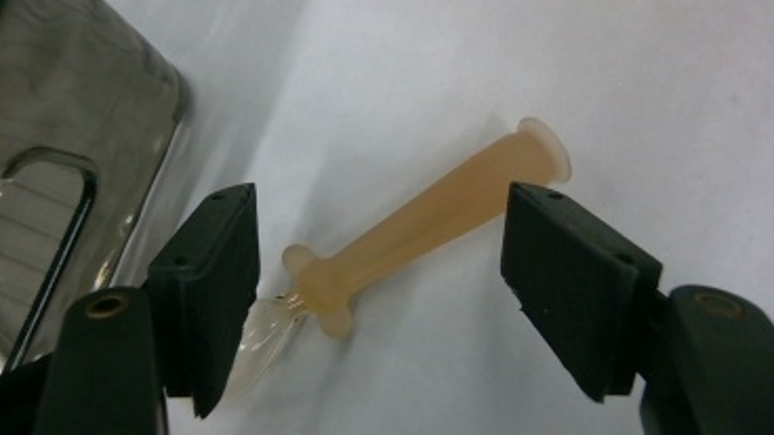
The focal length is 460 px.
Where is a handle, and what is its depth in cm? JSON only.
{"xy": [463, 200], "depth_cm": 12.4}
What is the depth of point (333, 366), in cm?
13.1
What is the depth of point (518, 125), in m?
0.137
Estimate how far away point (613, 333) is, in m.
0.069
